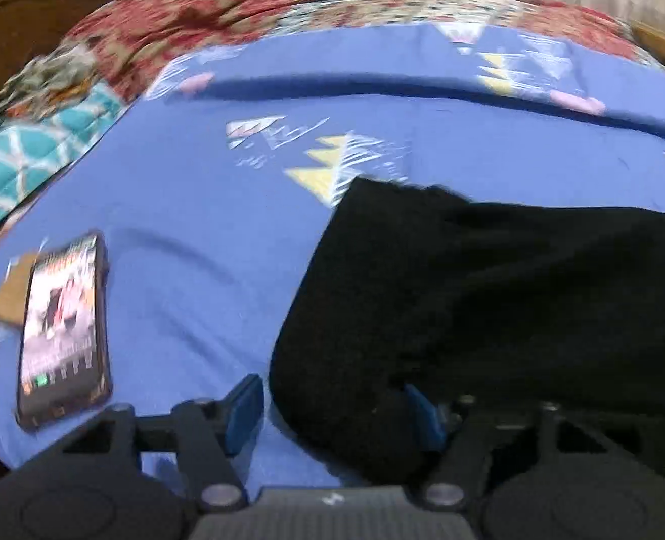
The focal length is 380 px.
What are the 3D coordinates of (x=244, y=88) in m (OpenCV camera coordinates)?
(-0.135, -0.282, 0.521)

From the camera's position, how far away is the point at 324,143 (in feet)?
1.10

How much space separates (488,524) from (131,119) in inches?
24.09

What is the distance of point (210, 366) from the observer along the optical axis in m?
0.19

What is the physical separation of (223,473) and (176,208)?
0.26 metres

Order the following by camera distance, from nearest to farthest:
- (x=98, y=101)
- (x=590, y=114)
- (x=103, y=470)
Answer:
(x=103, y=470)
(x=590, y=114)
(x=98, y=101)

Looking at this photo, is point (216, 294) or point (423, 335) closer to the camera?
point (423, 335)

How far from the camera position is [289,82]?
1.662 ft

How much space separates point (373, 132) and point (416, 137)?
42 millimetres

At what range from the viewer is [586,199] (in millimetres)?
257

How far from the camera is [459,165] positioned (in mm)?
296

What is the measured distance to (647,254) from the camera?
16.7 cm

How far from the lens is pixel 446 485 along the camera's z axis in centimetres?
5.9

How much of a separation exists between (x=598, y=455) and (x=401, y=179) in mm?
246

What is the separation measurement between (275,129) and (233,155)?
6.6 cm

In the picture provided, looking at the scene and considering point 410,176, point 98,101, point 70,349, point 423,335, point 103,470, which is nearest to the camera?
point 103,470

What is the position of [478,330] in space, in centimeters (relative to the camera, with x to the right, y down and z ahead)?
(6.2, 2.5, 15.0)

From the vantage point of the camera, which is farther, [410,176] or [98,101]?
[98,101]

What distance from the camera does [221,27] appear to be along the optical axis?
26.96 inches

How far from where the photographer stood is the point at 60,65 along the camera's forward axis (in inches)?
17.79

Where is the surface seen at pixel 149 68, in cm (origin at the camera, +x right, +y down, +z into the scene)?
(-35.1, -39.5, 58.7)

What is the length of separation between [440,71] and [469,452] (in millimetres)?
519

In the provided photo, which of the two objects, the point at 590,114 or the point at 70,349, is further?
the point at 590,114
